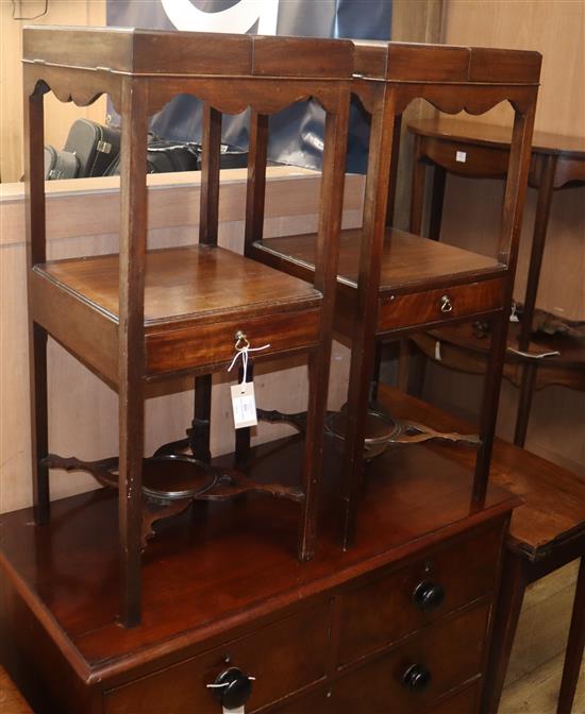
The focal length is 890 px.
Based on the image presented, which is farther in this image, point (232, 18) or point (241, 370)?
point (232, 18)

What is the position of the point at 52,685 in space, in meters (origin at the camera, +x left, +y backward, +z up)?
(0.36, -1.35, -0.50)

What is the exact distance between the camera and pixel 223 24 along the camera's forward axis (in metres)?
2.52

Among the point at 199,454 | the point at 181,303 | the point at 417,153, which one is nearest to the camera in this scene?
the point at 181,303

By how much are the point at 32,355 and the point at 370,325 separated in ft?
1.75

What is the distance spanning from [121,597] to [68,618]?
3.6 inches

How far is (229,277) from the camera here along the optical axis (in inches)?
53.6

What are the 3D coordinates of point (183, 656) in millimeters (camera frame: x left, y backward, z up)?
(157, -1288, -432)

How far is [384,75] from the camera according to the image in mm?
1259

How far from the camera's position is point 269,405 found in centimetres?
188

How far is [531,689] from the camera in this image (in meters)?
2.08

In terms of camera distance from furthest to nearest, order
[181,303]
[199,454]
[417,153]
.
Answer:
[417,153], [199,454], [181,303]

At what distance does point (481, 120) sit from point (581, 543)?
1330 mm

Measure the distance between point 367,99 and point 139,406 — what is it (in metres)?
0.55

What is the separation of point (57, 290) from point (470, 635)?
1.05 meters

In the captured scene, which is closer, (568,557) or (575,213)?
(568,557)

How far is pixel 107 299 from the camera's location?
1214 millimetres

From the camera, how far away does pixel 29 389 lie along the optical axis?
1505mm

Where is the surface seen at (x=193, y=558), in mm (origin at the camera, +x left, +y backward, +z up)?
(161, -1448, -327)

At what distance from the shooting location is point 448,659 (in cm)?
173

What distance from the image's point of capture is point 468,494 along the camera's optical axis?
170cm

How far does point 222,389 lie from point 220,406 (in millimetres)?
38
